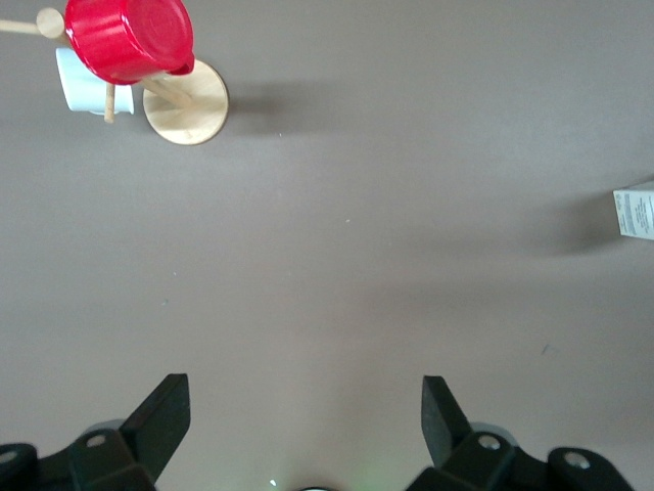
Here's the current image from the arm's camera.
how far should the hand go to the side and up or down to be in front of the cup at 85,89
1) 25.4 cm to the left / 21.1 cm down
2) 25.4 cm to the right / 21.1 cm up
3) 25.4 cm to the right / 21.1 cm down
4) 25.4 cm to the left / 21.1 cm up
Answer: 4)
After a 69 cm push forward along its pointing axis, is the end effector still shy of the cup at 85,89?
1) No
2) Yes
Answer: 1)
